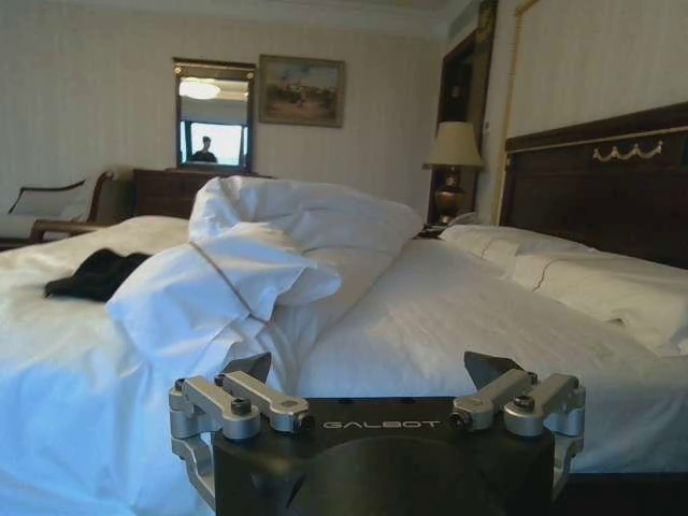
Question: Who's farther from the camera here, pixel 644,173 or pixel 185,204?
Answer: Pixel 185,204 sits farther back.

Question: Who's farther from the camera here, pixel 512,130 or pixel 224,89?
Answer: Pixel 224,89 sits farther back.

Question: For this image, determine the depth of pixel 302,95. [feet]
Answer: Estimated at 13.2ft.

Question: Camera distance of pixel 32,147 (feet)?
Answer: Looks like 12.9ft.

